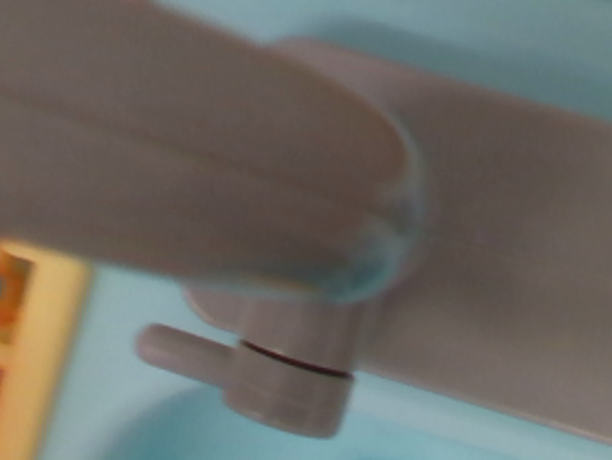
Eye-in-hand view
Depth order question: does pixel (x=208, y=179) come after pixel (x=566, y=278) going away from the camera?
No
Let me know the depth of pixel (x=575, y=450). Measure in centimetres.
23.0 cm
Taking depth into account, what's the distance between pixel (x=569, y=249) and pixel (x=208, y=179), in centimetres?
13.9 cm
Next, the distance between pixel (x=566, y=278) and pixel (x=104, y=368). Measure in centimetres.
8.0 cm
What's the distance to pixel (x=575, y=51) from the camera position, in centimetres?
23.4 cm
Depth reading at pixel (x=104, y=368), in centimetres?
23.3 cm
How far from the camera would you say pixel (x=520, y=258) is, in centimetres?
21.5 cm
